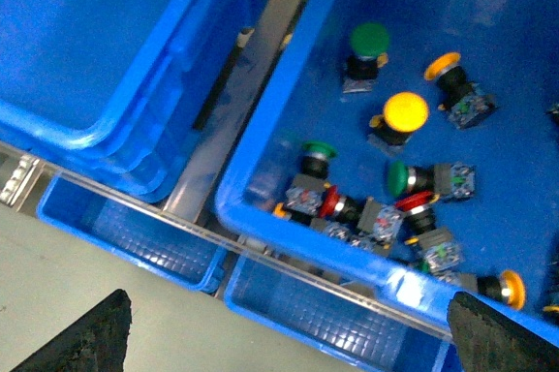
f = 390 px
Width of the yellow button @ column 405, row 111 please.
=> Roughly 4.0 centimeters.
Please report the distance between the lens and the yellow button @ column 405, row 111.
=> Roughly 34.9 centimeters.
